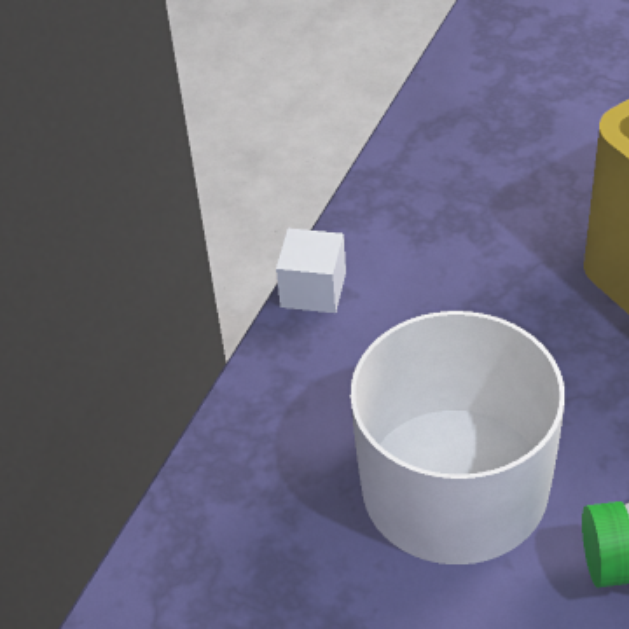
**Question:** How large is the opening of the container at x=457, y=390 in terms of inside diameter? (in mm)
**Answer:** 75

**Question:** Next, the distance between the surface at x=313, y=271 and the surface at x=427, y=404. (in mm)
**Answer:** 79

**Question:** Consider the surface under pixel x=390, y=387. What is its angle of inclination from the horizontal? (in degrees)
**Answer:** 88

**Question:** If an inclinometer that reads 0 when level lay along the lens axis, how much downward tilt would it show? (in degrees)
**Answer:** 48

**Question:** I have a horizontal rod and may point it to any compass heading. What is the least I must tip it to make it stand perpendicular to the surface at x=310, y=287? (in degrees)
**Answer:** 0

